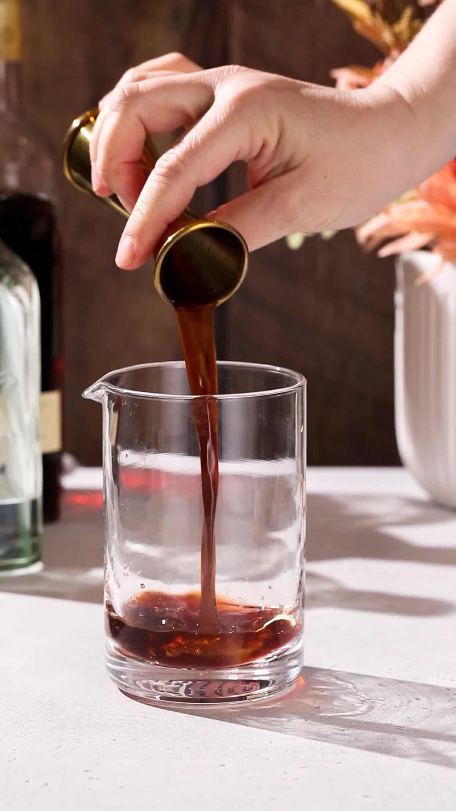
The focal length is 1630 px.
Prompt: What is the distance between the camera and the surface at 288,678?
1: 0.740 m 2: 0.447 m
Response: 1

Prompt: What is the distance between the camera and the surface at 108,168?
1: 0.174 m 2: 1.762 m 3: 0.376 m 4: 0.814 m
Response: 4

Prompt: What is the distance between the camera and the clear glass tumbler?
1: 0.722 m 2: 0.505 m
Response: 1

Prompt: What is the distance between the camera and the gold jigger?
1: 3.606 m 2: 1.651 m 3: 0.756 m
Response: 3

Prompt: What is the distance between the camera and the surface at 138,437?
1: 0.729 m 2: 0.484 m
Response: 1

Prompt: What is the distance between the camera and the surface at 8,69?
1: 1.038 m 2: 1.752 m
Response: 1

